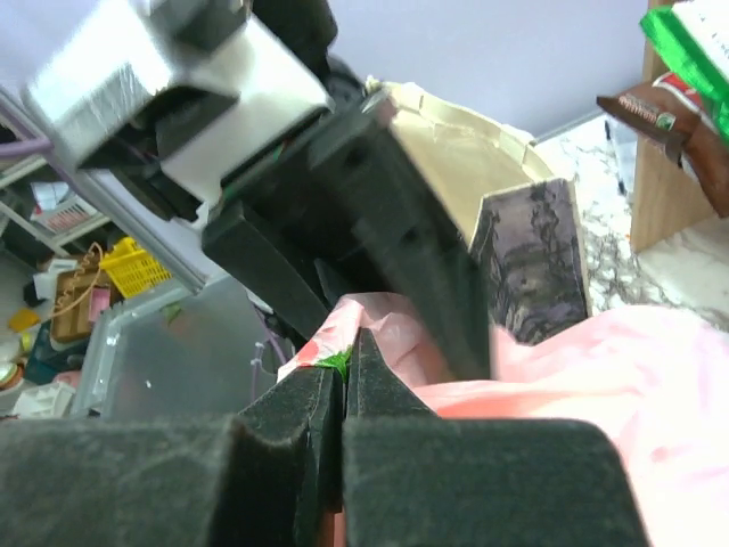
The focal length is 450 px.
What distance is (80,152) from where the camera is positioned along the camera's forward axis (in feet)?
0.382

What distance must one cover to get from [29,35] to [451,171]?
2.094 feet

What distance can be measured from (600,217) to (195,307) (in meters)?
0.792

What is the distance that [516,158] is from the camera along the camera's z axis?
1.437 feet

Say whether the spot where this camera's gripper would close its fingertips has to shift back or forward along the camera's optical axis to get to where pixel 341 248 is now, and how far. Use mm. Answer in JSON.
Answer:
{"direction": "forward", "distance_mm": 25}

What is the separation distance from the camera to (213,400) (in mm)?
770

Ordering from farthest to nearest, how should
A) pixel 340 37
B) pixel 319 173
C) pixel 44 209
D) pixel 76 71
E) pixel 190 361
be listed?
pixel 44 209, pixel 190 361, pixel 340 37, pixel 319 173, pixel 76 71

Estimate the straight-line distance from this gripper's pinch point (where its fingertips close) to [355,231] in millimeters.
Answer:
42

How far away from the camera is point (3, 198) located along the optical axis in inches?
87.53

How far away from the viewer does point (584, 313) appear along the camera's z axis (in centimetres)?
53.8

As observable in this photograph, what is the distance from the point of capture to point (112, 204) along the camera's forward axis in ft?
2.589

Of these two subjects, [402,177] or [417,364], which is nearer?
[402,177]

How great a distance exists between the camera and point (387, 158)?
0.453 feet

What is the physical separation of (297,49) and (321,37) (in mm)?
12

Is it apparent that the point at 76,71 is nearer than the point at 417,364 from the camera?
Yes

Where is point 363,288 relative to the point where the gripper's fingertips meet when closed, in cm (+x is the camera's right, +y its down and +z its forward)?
(0.5, -1.4, 4.4)

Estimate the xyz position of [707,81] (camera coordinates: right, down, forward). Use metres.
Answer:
(0.236, -0.135, 0.306)

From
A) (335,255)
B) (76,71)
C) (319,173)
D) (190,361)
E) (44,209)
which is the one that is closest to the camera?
(76,71)

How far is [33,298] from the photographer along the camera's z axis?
8.458 ft

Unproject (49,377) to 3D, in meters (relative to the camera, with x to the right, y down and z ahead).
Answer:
(-1.403, 0.449, 1.950)

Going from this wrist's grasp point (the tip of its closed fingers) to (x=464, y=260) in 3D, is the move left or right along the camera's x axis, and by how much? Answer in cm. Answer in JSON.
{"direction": "right", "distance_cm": 4.6}

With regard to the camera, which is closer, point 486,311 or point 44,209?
point 486,311

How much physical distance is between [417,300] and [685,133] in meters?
0.373

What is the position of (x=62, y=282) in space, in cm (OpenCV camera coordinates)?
(-151.3, 3.1, 219.1)

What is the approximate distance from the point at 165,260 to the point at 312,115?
849 mm

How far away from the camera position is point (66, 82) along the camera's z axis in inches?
4.33

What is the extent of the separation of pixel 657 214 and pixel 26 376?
238.3 centimetres
